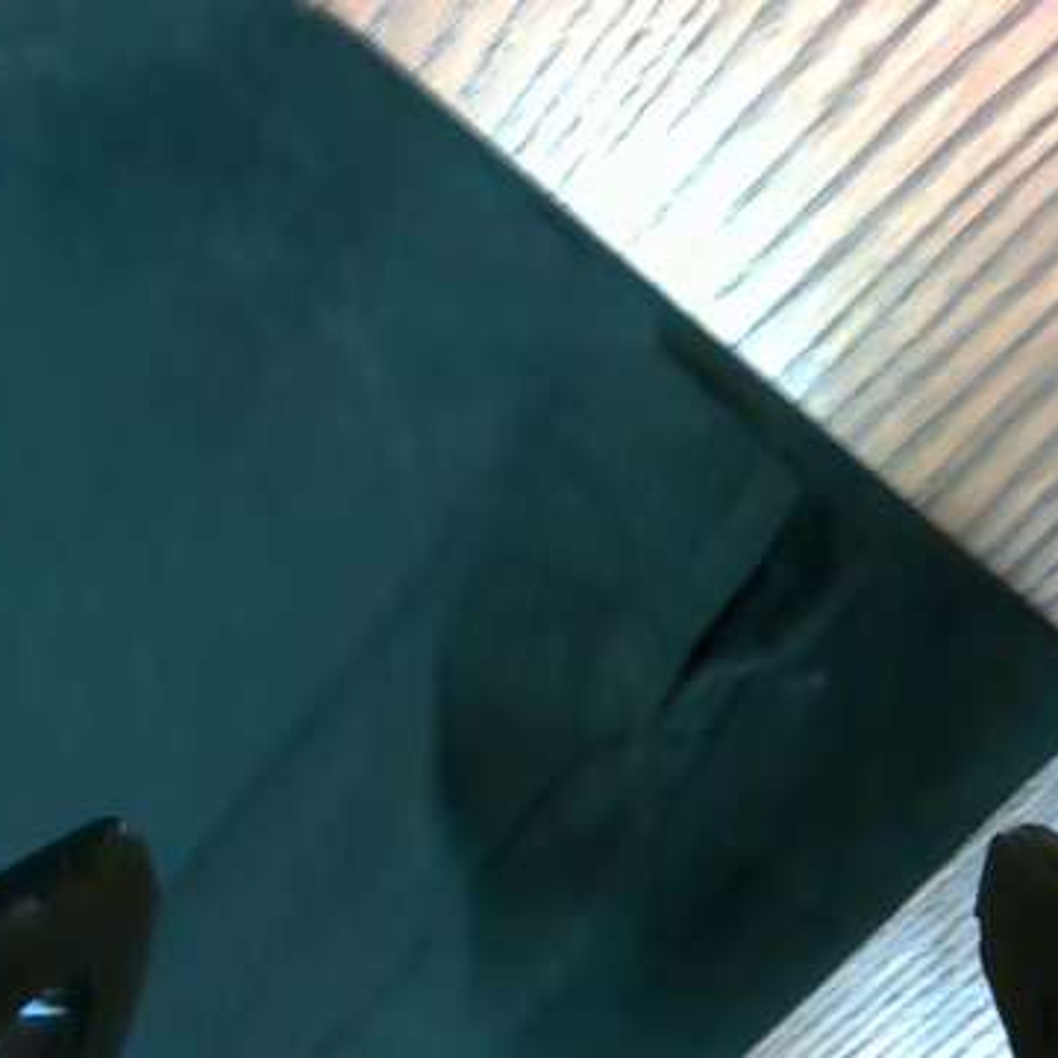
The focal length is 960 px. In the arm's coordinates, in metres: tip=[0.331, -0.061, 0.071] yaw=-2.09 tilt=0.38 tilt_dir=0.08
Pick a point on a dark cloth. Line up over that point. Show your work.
Dark cloth: at (224, 509)
Spot straight below the gripper: (663, 668)
Offset right in the picture ≈ -0.088 m
Offset up in the picture ≈ 0.027 m
Picture right, in the arm's axes = (cos(yaw), sin(yaw)) = (cos(-2.09), sin(-2.09)) = (-0.496, -0.868)
Picture up, in the arm's axes = (-sin(yaw), cos(yaw)) = (0.868, -0.496)
Move = offset right × picture right + offset up × picture up = -0.088 × (-0.496, -0.868) + 0.027 × (0.868, -0.496) = (0.067, 0.063) m
Target = tip + move = (0.331, -0.061) + (0.067, 0.063) = (0.398, 0.002) m
Distance to move = √(0.067² + 0.063²) = 0.092 m
Lined up already (within 0.02 m)? 0.092 ≥ 0.02, so no
